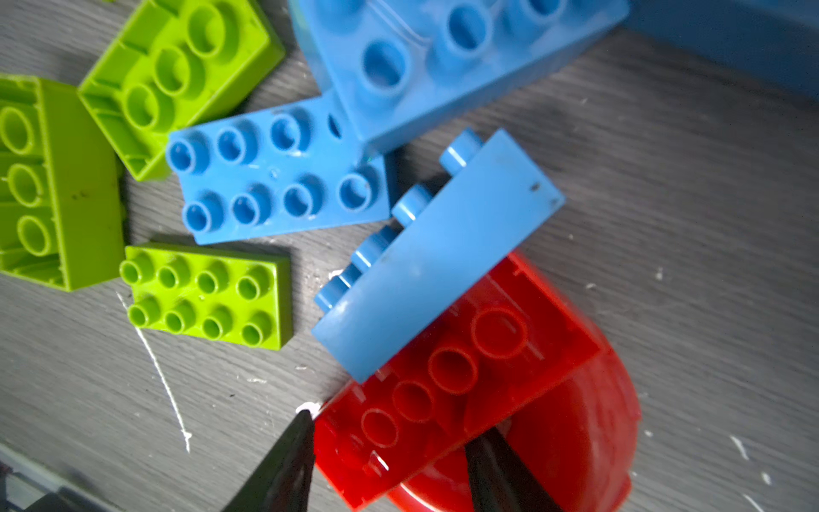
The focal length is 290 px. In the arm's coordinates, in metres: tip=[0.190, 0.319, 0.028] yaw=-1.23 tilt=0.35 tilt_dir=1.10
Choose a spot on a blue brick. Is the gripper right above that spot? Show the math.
Blue brick: at (434, 257)
Spot straight below the gripper: (399, 388)
Error right in the image ≈ 0.015 m
Error up in the image ≈ 0.056 m
Image right, in the arm's axes = (cos(yaw), sin(yaw)) = (cos(-1.23), sin(-1.23)) = (0.334, -0.942)
Image up, in the arm's axes = (-sin(yaw), cos(yaw)) = (0.942, 0.334)
Move = error right × image right + error up × image up = 0.015 × (0.334, -0.942) + 0.056 × (0.942, 0.334) = (0.058, 0.005) m
Goal = tip + move = (0.190, 0.319) + (0.058, 0.005) = (0.248, 0.324) m
Length of the move = √(0.058² + 0.005²) = 0.058 m
Lined up (within 0.02 m)? 0.058 ≥ 0.02, so no
